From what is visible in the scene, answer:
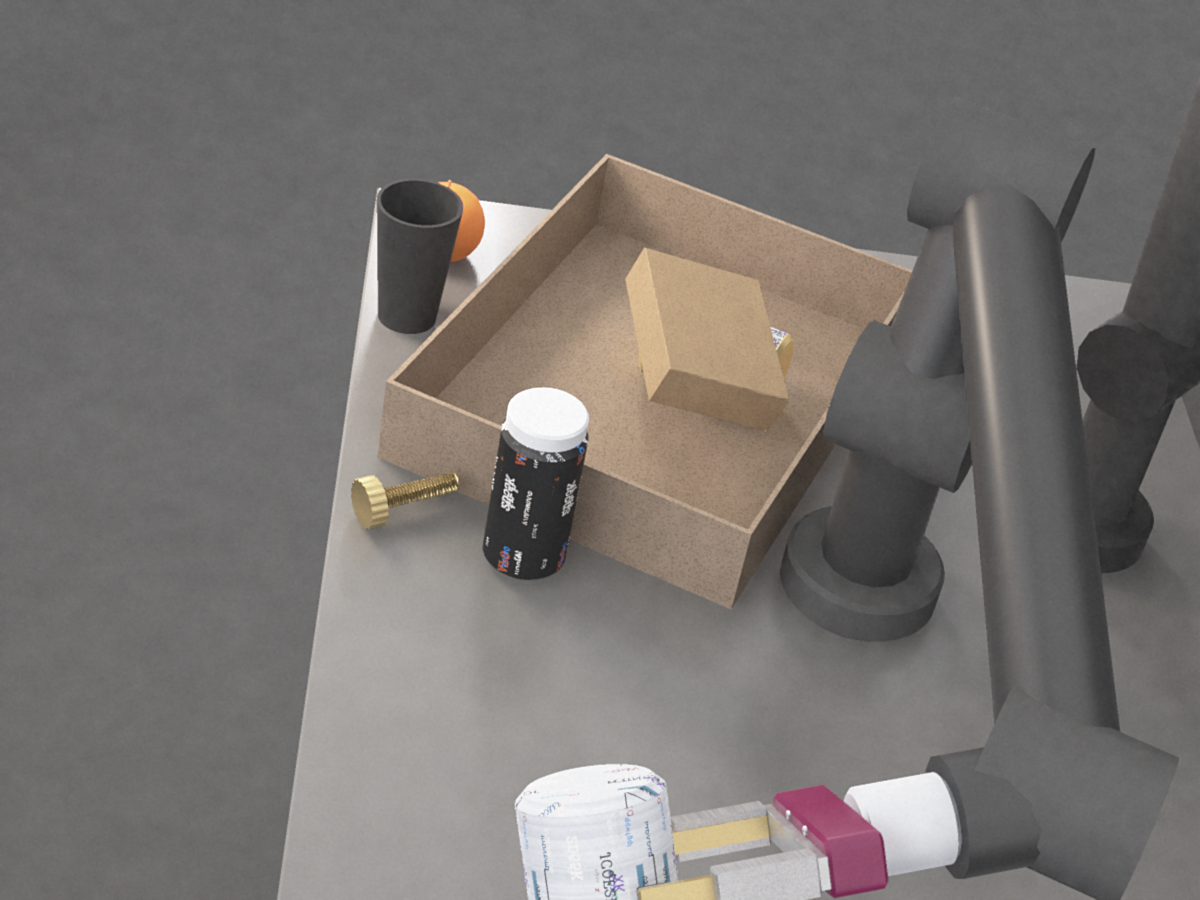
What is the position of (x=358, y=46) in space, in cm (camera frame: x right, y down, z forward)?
(-39.2, -65.4, 347.4)

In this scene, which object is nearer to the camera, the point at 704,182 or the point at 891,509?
the point at 891,509

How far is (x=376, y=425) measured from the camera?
1685 mm

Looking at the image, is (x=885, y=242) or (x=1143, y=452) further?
(x=885, y=242)

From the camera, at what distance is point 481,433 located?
5.235 ft

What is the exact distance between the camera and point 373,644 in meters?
1.50

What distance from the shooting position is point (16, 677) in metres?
2.33

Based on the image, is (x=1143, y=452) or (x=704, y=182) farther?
(x=704, y=182)

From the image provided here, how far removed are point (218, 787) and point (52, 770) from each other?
0.565 ft

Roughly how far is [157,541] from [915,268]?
129.7 cm

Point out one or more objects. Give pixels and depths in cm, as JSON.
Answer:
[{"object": "box", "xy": [705, 340], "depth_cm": 166.0}, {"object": "jar", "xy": [536, 483], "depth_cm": 150.8}]

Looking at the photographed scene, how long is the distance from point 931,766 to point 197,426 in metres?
1.64

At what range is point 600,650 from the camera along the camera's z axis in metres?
1.53

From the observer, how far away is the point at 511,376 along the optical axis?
69.06 inches

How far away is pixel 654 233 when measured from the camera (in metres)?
1.92

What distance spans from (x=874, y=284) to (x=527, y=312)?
0.30 meters

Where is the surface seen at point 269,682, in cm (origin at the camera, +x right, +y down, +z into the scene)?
(-36.7, 25.8, 237.8)

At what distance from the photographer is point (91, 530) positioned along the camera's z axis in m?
2.52
